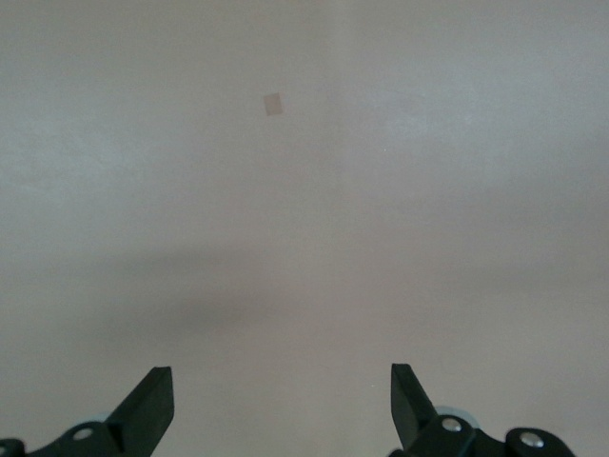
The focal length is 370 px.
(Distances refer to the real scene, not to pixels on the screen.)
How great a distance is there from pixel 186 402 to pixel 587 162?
0.73 m

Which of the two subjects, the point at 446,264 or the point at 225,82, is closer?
the point at 225,82

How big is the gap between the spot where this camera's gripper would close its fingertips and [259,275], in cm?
41.2

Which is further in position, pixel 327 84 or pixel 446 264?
pixel 446 264

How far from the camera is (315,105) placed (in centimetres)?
52.8

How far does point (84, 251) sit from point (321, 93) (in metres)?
0.43

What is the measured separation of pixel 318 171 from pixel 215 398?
15.96 inches

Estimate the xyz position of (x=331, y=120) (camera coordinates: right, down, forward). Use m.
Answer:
(0.035, -0.162, 0.531)

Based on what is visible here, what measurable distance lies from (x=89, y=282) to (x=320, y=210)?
14.77 inches

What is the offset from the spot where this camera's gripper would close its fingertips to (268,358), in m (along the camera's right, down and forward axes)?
(-0.052, 0.141, 0.431)

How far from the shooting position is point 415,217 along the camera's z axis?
0.56m

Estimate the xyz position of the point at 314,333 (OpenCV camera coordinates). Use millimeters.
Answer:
(11, 161, 588)

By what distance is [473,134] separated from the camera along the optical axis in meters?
0.54

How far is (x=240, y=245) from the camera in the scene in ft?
1.84

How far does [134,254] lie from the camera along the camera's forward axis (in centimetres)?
56.4

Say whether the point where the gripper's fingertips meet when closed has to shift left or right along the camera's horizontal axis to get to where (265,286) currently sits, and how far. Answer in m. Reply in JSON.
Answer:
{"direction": "left", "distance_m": 0.056}

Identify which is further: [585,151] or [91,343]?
[91,343]

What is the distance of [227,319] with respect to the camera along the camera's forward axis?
58.3cm

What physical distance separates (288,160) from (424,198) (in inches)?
8.29

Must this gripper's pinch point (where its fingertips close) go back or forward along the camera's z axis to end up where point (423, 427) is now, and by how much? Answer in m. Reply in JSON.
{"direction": "back", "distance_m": 0.052}

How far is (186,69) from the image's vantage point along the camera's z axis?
518mm

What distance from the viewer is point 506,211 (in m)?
0.56

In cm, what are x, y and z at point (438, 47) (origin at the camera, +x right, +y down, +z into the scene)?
(18.4, -26.1, 51.5)

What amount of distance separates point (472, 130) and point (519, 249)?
7.78 inches

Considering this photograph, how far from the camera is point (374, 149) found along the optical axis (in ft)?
1.77
